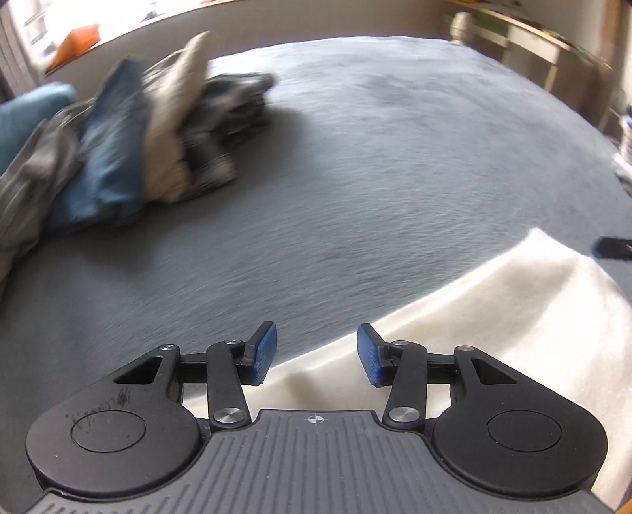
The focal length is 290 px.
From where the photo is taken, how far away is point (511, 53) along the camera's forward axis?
3.168 ft

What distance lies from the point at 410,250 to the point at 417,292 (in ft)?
0.14

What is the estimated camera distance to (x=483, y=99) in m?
0.45

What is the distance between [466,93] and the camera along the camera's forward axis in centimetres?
45.6

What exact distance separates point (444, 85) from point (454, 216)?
1.264 ft

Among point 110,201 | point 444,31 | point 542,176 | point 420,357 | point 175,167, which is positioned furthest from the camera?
point 444,31

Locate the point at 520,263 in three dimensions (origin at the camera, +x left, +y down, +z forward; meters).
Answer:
(-0.171, 0.003, 0.206)

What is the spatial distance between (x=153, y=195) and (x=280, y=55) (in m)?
0.54

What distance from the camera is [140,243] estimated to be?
25.8 cm

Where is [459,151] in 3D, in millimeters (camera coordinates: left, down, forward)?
(-185, -141, 335)

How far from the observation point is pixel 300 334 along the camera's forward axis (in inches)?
8.01

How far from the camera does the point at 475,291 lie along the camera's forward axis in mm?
192

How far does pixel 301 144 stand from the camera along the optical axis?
0.34 m

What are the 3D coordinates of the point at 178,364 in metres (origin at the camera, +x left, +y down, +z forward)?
(0.046, 0.035, 0.087)

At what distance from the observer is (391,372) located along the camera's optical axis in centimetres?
9.9

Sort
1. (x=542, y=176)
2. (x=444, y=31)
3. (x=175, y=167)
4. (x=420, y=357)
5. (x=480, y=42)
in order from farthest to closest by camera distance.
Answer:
(x=444, y=31), (x=480, y=42), (x=542, y=176), (x=175, y=167), (x=420, y=357)

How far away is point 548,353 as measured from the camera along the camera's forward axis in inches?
6.37

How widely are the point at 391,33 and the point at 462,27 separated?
608 mm

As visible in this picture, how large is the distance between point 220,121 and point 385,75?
369mm

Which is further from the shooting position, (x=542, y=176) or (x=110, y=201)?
(x=542, y=176)

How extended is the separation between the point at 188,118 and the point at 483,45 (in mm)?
1611

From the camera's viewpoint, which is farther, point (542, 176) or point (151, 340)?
point (542, 176)

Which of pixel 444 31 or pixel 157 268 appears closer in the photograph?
pixel 157 268
